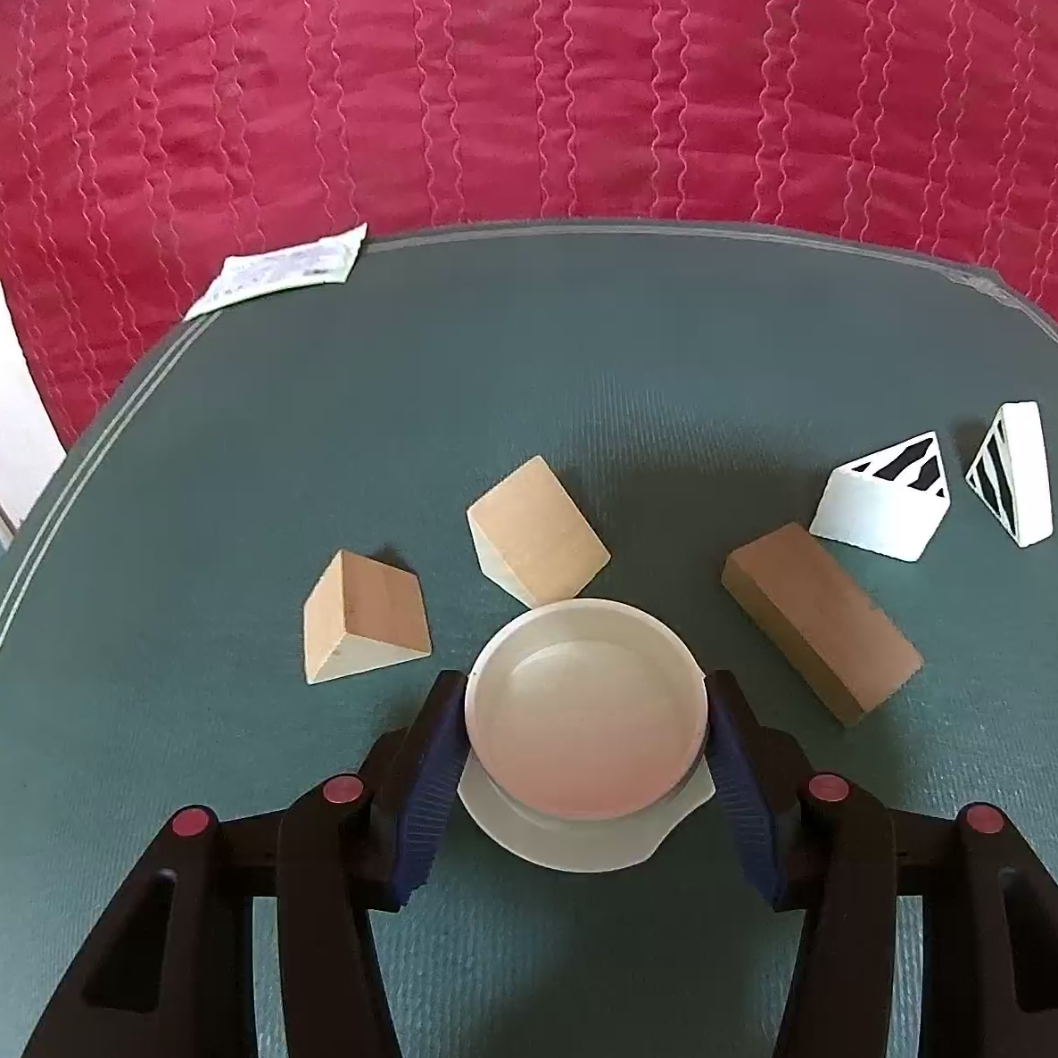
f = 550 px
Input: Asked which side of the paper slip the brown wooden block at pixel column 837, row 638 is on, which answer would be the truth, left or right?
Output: right
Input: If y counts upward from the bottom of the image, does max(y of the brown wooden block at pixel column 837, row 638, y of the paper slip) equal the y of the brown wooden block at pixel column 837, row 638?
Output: no
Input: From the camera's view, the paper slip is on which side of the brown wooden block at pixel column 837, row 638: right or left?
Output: left
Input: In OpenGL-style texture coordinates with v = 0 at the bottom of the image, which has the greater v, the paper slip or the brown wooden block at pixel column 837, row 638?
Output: the paper slip
